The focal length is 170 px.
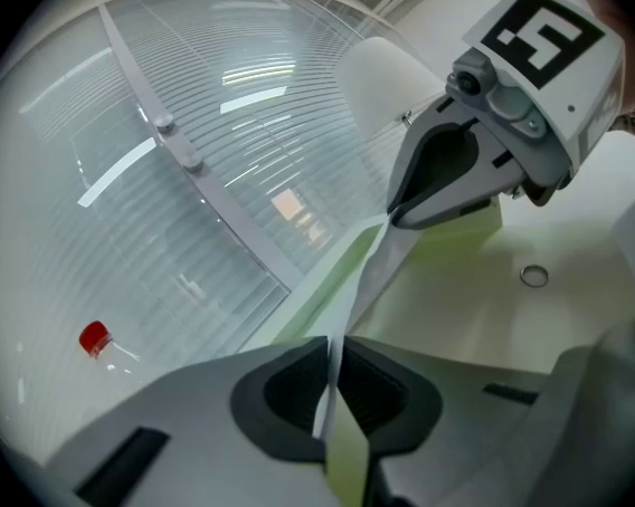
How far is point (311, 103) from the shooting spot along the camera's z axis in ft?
1.098

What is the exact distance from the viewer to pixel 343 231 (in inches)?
13.57

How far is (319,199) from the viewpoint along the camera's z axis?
12.87 inches

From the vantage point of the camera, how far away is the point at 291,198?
30.1 cm

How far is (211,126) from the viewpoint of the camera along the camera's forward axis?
23.8 centimetres

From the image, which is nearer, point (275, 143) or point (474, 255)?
point (474, 255)

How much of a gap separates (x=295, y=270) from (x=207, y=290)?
0.139 metres

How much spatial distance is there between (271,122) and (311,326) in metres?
0.381

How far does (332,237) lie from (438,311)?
235 millimetres

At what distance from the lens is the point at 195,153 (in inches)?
7.94

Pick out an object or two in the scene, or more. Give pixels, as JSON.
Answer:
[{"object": "small ring", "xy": [532, 276]}]

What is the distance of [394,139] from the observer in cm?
46.5

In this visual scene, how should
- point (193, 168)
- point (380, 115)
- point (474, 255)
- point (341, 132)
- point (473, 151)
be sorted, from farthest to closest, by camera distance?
point (341, 132) > point (380, 115) > point (193, 168) > point (474, 255) > point (473, 151)

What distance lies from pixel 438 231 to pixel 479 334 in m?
0.144

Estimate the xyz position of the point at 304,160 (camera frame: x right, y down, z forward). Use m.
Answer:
(-0.028, -0.190, 0.319)

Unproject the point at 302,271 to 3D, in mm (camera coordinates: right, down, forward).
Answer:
(-27, 33, 297)

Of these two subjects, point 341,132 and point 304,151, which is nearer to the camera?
point 304,151

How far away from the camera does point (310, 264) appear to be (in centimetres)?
30.5
